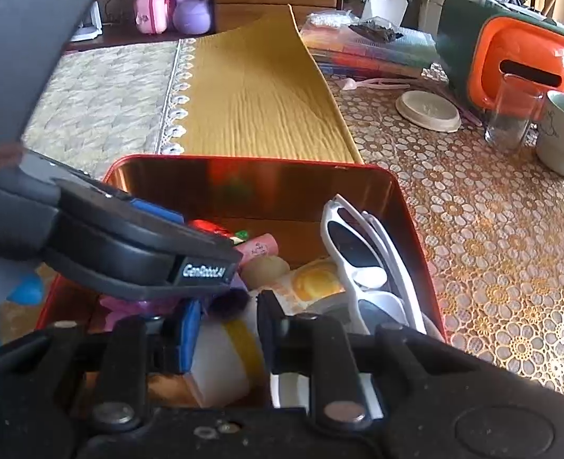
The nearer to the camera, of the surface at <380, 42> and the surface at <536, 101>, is the surface at <536, 101>.
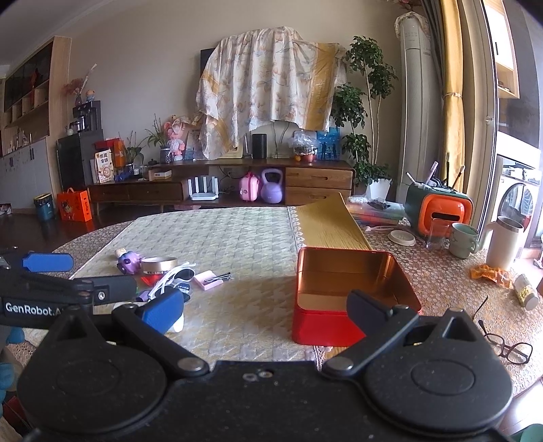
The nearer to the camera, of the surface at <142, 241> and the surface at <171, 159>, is the surface at <142, 241>.
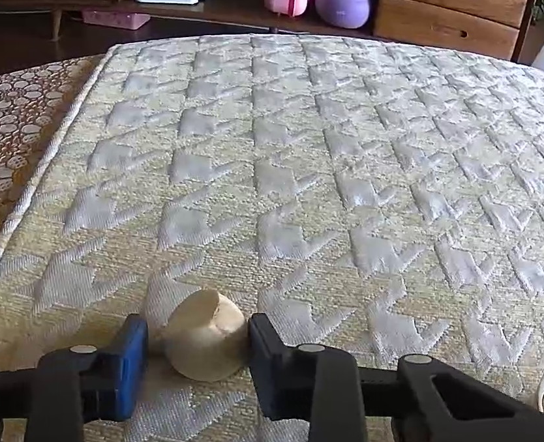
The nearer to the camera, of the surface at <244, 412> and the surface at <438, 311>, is the surface at <244, 412>.
